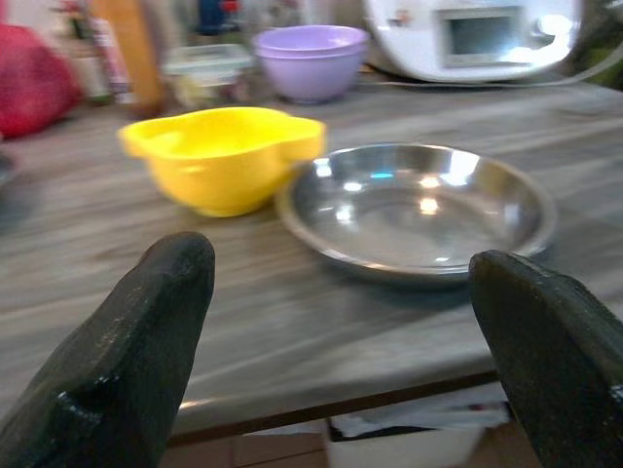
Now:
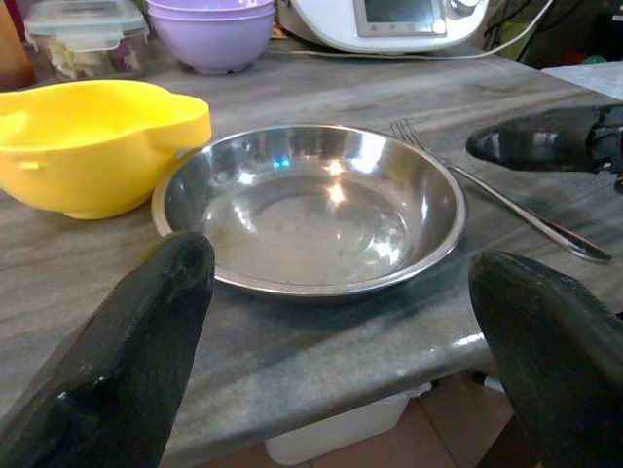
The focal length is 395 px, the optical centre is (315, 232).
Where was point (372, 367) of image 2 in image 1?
[469, 342]
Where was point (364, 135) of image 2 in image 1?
[454, 152]
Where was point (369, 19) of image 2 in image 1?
[452, 52]
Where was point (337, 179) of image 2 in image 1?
[430, 192]
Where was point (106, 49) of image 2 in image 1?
[223, 84]
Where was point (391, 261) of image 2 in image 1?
hidden
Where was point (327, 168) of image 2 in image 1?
[421, 182]
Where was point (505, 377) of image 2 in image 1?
on the gripper
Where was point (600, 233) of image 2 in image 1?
out of view
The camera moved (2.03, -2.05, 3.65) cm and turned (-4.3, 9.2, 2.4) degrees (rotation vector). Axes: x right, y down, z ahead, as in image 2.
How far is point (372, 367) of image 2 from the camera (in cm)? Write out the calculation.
In image 1: (469, 342)
Lens distortion: small
Without the rotation = (469, 342) rotated by (4.3, -9.2, -2.4) degrees = (401, 301)
Shift in y = 301 − 367 = -66 px
Pixels from centre = 301 − 232 = 69 px
Depth = (focal length × move down − pixels from centre × move ahead) ÷ shift = (395 × (-2.05) − 69 × 3.65) ÷ (-66) = (-809.75 − 251.85) ÷ (-66) = -1061.6 ÷ (-66) = 16.1 cm
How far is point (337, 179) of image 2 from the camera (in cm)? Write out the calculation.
In image 1: (430, 192)
Lens distortion: small
Without the rotation = (430, 192) rotated by (4.3, -9.2, -2.4) degrees = (362, 160)
Shift in x = 362 − 337 = 25 px
Pixels from centre = 362 − 315 = 47 px
Depth = (focal length × move right − pixels from centre × move ahead) ÷ shift = (395 × 2.03 − 47 × 3.65) ÷ 25 = (801.85 − 171.55) ÷ 25 = 630.3 ÷ 25 = 25.2 cm
